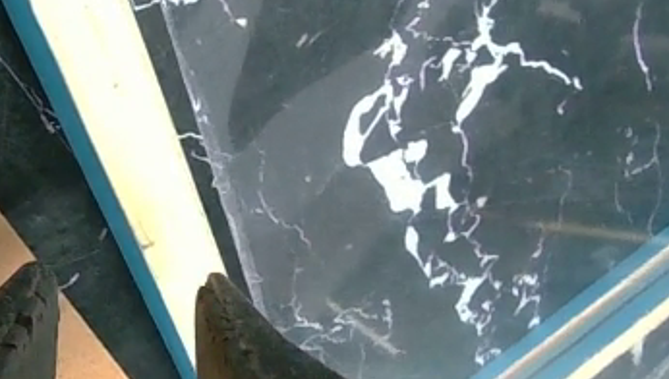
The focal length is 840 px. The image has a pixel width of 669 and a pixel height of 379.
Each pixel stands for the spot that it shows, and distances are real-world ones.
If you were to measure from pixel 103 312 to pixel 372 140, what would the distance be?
0.261ft

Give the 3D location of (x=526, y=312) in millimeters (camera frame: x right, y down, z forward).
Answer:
(67, 45, 329)

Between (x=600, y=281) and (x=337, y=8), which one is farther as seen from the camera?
(x=600, y=281)

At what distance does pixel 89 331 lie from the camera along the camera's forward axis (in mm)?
180

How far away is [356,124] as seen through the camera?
0.688 ft

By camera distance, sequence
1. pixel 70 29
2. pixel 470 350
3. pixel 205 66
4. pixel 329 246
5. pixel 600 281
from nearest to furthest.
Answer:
pixel 70 29 < pixel 205 66 < pixel 329 246 < pixel 470 350 < pixel 600 281

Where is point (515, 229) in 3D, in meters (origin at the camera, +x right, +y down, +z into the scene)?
(0.056, 0.013, 0.289)

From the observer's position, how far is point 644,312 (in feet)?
1.16

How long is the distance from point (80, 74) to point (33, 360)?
5.4 cm

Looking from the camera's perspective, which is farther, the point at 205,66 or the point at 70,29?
the point at 205,66

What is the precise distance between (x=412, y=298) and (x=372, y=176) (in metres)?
0.06

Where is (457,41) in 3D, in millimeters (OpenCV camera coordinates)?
(29, -36, 218)

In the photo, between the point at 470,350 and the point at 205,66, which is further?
the point at 470,350

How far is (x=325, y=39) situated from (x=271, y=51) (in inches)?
0.57

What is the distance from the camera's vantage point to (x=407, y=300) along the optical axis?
10.65 inches

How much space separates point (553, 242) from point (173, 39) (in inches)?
7.50

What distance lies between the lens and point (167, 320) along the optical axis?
0.19 m

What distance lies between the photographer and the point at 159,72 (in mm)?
161

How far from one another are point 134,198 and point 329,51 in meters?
0.06

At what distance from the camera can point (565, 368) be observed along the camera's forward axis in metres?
0.34

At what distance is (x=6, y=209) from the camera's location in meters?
0.15

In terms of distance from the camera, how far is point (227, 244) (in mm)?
202

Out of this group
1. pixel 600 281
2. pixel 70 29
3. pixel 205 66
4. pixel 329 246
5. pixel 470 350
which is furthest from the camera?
pixel 600 281
